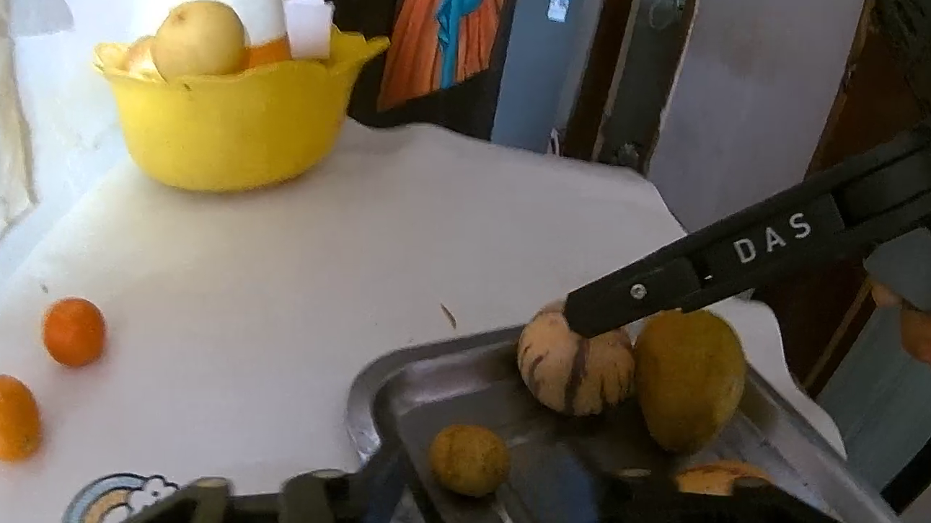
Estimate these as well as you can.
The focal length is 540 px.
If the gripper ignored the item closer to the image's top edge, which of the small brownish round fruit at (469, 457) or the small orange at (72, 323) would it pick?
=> the small brownish round fruit
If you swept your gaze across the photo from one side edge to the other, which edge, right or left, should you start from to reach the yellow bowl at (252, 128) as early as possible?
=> left
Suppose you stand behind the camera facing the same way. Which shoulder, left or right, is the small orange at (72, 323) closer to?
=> left
